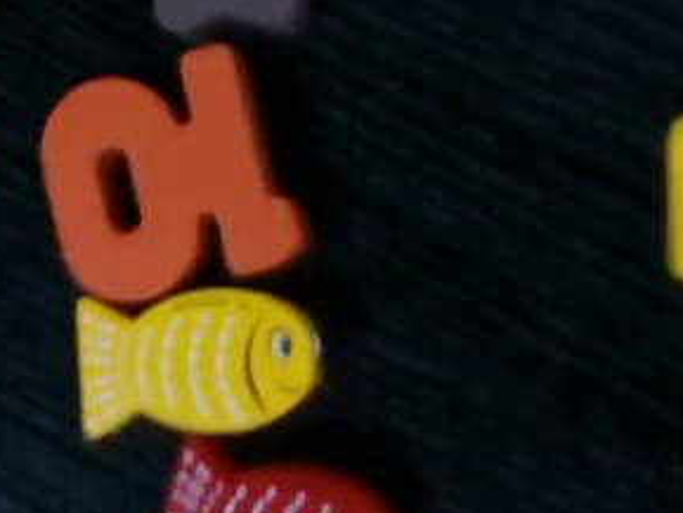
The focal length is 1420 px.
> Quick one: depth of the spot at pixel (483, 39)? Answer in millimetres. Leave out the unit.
247
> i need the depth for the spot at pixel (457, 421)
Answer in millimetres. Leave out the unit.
245
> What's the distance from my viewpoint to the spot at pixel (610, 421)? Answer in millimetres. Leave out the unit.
242
